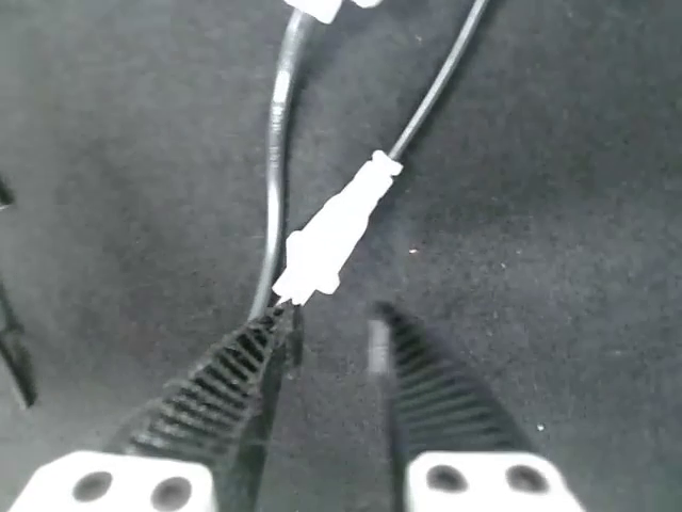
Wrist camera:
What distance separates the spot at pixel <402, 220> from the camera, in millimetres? Roughly 141 millimetres.
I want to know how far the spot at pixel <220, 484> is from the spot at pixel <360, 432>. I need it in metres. Roughly 0.106 metres.
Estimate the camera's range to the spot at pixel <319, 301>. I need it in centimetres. Roughly 15.6 centimetres.
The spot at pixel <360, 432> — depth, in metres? Roughly 0.175 metres.
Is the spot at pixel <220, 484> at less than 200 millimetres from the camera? Yep.
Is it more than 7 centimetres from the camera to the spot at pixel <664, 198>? Yep.
